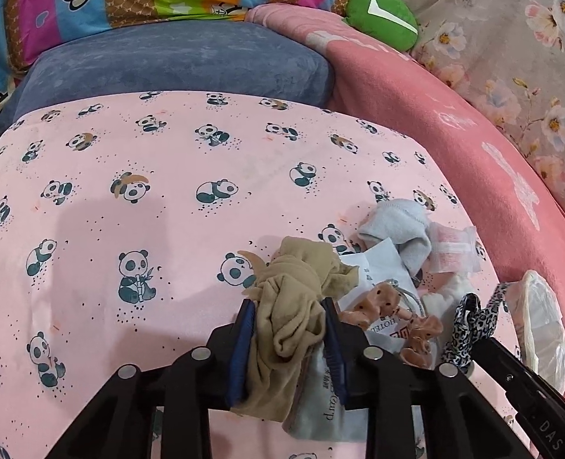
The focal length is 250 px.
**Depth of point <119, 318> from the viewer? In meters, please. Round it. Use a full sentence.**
Point <119, 318> has a depth from the camera of 0.12 m.

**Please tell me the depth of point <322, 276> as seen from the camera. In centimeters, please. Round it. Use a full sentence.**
Seen from the camera, point <322, 276> lies at a depth of 13 cm.

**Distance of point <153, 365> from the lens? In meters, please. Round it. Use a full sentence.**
Point <153, 365> appears at a camera distance of 0.11 m.

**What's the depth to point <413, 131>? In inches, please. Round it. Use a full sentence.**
Looking through the camera, point <413, 131> is about 17 in away.

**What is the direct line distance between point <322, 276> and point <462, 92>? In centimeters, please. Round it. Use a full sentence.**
Taking depth into account, point <322, 276> and point <462, 92> are 115 cm apart.

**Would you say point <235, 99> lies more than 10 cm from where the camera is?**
yep

